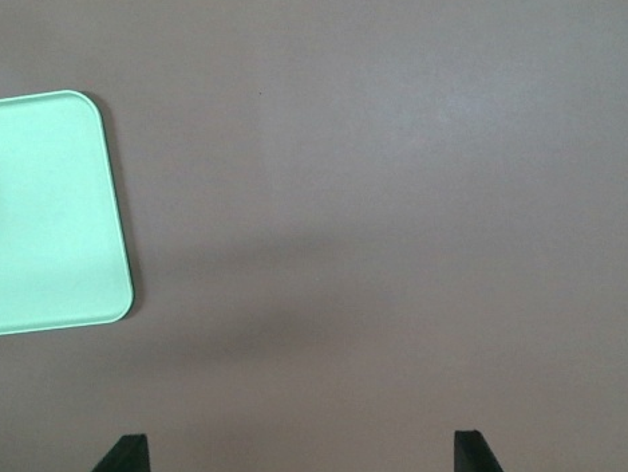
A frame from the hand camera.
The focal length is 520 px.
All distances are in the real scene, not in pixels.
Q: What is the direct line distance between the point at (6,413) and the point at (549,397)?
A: Approx. 66.3 cm
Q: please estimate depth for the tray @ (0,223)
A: Approx. 61.5 cm
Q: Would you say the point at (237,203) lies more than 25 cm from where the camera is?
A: Yes
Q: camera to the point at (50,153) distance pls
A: Approx. 59.9 cm
